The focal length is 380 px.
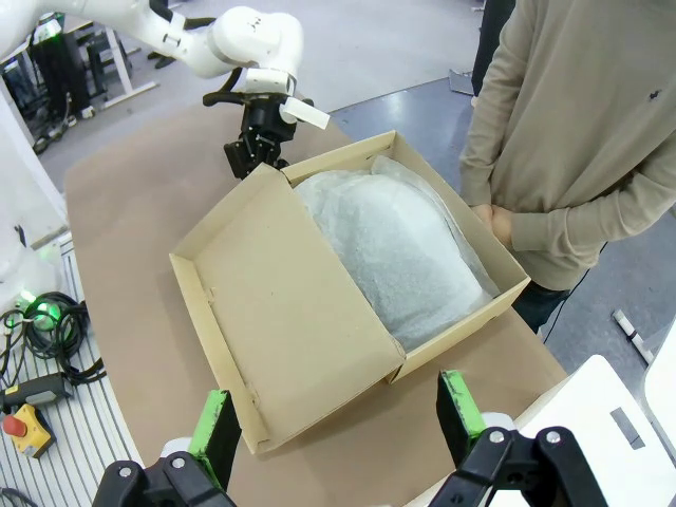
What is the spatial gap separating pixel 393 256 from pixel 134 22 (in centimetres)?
53.9

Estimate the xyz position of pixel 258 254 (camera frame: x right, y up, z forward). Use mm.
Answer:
(-113, 10, 529)

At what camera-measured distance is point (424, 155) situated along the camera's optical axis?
7.083 ft

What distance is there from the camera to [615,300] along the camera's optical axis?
60.07 inches

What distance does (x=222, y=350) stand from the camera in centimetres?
52.5

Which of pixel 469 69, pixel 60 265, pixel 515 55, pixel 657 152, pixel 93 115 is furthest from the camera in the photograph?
pixel 469 69

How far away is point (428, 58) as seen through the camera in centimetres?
283.9

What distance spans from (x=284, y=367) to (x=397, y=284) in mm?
184

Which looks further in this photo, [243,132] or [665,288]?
[665,288]

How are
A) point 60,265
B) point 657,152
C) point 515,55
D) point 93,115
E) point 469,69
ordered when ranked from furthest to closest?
point 469,69 > point 93,115 > point 60,265 > point 515,55 > point 657,152

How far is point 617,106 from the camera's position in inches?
14.98

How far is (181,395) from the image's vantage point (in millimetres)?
489

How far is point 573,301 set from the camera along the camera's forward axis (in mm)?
1522

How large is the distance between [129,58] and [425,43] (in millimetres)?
2721

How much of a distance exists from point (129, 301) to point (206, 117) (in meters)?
0.481

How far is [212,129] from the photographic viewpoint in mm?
799

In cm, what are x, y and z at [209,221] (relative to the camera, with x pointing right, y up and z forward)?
(-19.5, 6.0, 55.6)

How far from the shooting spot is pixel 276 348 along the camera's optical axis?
0.496 metres

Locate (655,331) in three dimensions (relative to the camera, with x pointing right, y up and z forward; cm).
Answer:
(158.3, -34.9, 142.8)

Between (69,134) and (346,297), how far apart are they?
2.827 meters

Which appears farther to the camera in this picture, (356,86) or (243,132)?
(356,86)

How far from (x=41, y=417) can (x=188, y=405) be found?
387 millimetres

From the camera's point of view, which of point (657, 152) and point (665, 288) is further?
point (665, 288)
